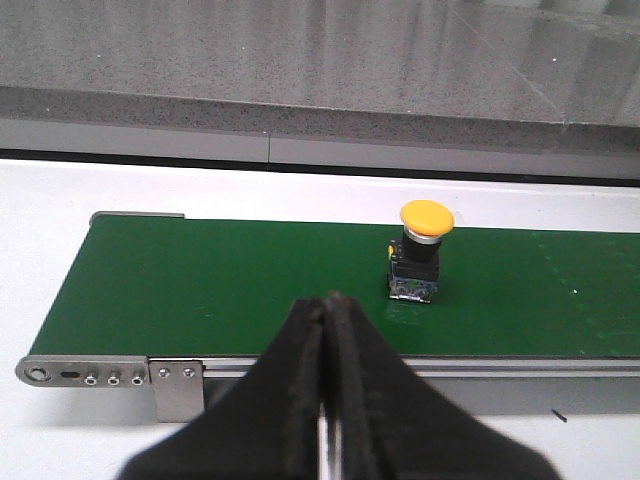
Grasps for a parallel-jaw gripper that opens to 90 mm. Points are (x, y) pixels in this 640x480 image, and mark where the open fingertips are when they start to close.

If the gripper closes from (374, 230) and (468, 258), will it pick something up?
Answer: Yes

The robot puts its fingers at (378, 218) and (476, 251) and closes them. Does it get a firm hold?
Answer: Yes

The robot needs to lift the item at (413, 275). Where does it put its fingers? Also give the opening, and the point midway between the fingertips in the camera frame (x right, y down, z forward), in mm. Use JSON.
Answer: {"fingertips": [[382, 244], [460, 252]], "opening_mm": 60, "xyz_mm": [77, 23, 375]}

